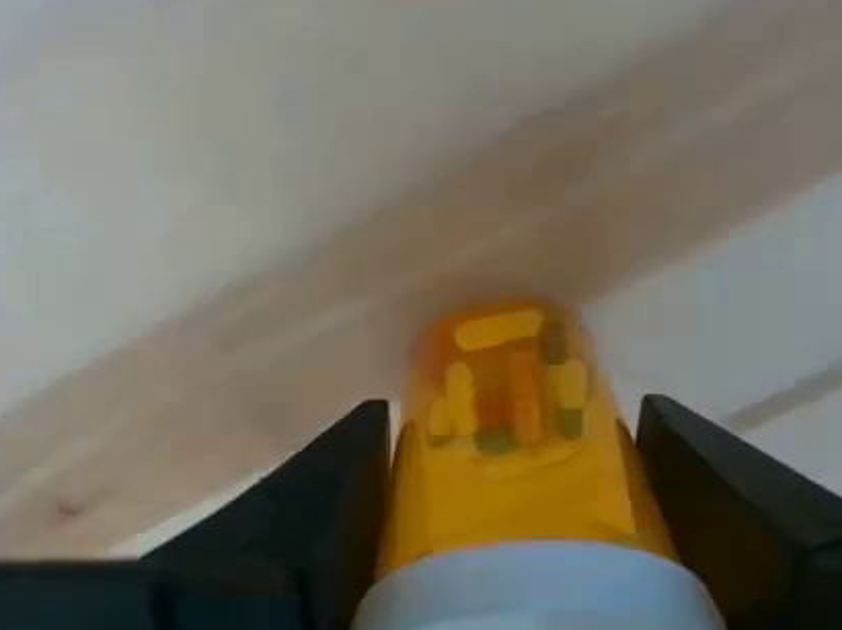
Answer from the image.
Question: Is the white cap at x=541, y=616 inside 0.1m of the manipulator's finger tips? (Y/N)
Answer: Y.

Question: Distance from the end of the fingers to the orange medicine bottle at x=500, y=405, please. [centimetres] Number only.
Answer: 1.8

